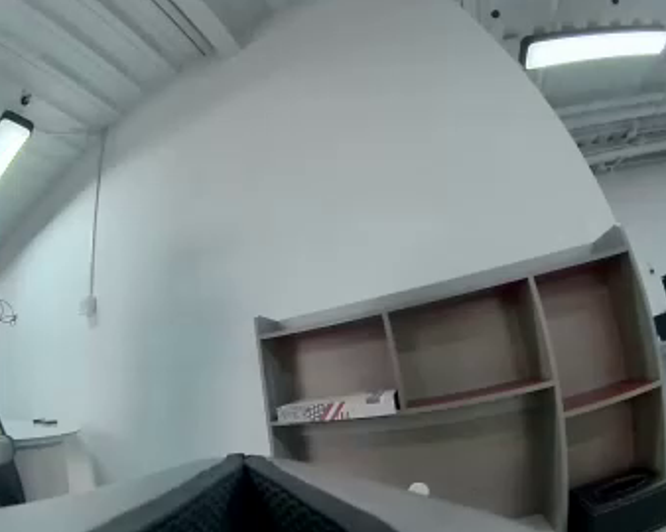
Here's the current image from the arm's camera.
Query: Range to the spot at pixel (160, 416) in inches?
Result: 34.9 in
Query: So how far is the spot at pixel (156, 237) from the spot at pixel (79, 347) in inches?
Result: 30.7 in
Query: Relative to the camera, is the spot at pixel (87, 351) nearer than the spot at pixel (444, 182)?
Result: No
